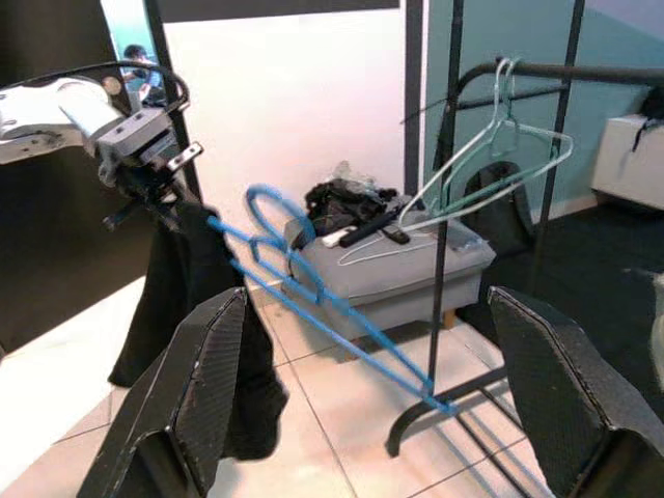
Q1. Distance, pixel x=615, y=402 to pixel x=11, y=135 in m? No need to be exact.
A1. Looks like 0.48 metres.

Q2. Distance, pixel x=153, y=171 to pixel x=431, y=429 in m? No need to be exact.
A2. Looks like 0.91 metres.

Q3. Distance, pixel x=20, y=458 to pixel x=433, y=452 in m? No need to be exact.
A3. Looks like 1.00 metres.

